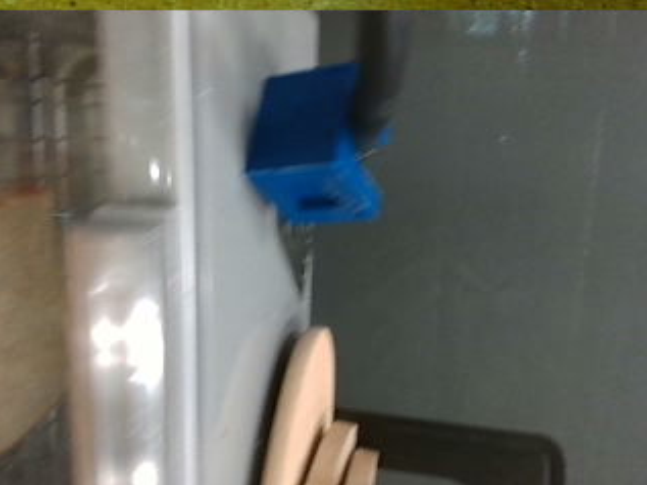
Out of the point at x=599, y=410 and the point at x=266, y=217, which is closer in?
the point at x=266, y=217
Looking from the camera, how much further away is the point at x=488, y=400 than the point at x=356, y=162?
about 11 inches
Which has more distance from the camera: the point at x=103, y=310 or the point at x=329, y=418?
the point at x=329, y=418
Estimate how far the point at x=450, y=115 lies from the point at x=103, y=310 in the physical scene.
about 16 inches
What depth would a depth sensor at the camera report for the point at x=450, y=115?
about 19 inches
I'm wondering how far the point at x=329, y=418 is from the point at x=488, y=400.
about 8 inches
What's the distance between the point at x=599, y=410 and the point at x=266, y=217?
about 14 inches
